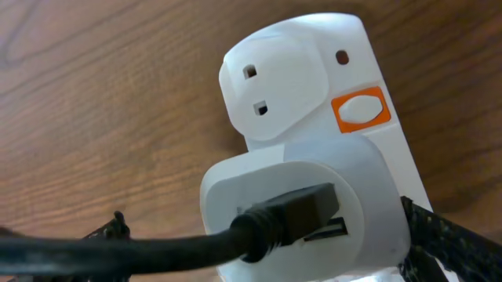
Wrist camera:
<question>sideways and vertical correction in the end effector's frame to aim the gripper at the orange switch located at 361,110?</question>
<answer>Right 46 mm; up 39 mm.</answer>
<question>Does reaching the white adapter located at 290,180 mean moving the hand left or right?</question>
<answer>Right.</answer>
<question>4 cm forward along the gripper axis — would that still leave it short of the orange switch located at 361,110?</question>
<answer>No.</answer>
